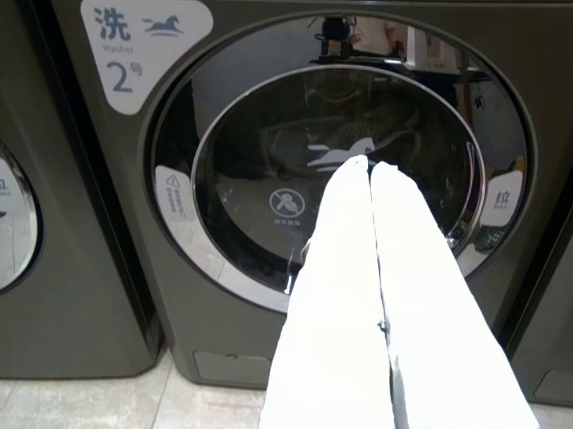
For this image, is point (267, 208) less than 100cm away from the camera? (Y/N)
Y
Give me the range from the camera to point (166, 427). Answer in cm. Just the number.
111.1
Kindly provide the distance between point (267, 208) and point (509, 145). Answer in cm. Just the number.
35.4
